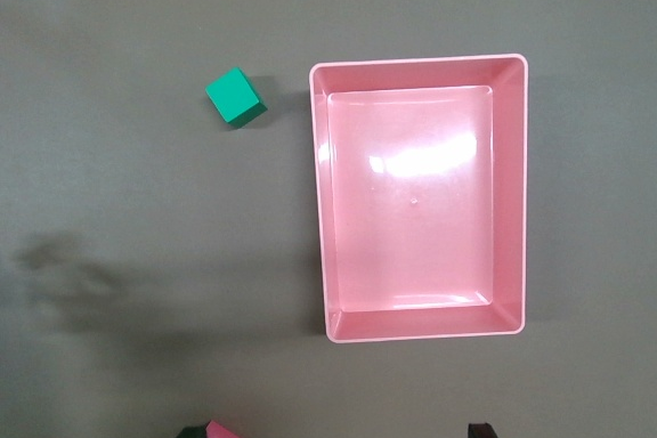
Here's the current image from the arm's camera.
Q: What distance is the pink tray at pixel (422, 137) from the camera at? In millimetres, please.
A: ~589 mm
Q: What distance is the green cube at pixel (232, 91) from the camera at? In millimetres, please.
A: ~529 mm
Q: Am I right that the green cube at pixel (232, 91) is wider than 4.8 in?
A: No
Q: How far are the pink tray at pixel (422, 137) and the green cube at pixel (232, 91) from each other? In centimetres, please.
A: ~24.7 cm
